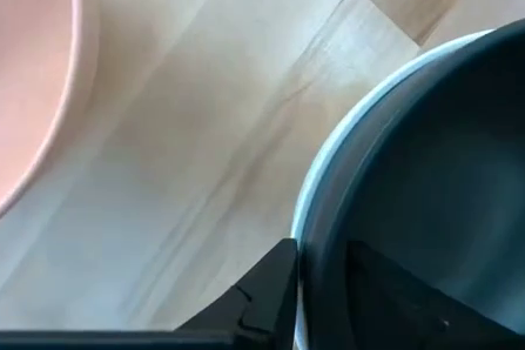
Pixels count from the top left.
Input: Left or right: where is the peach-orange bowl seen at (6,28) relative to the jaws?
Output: left
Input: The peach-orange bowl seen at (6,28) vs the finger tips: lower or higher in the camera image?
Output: higher
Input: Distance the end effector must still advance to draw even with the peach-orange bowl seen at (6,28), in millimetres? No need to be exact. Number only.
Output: 71
